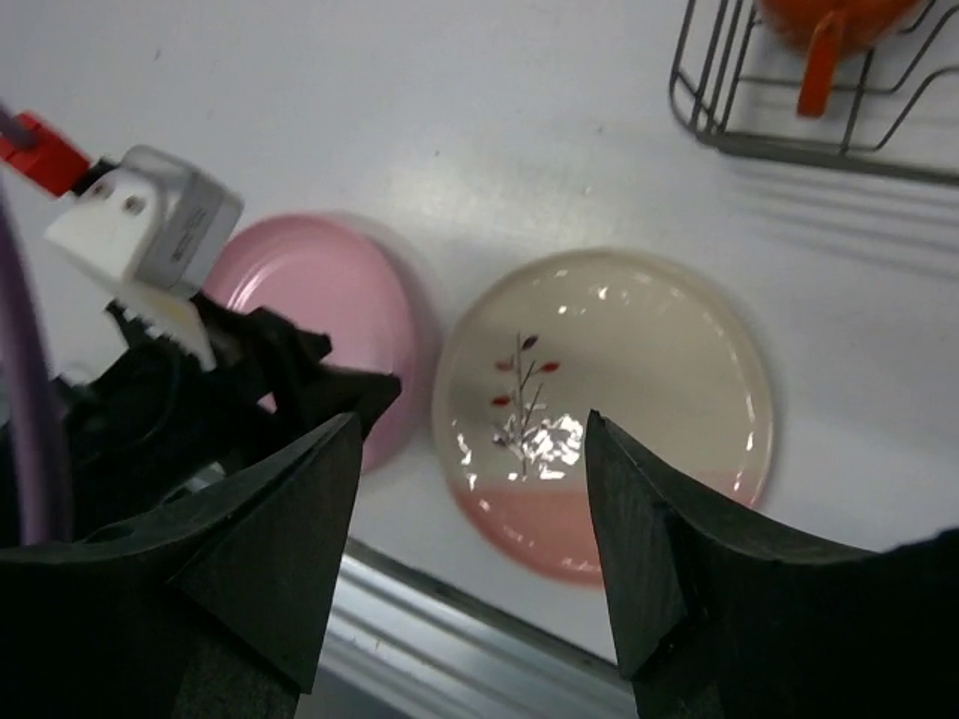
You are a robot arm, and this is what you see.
During a right-to-left gripper sweep in the camera's view, is the cup reached after or before the gripper's present spot? before
Which side of the gripper, from the camera's view, would an incorrect description put the cup on, right or left? left
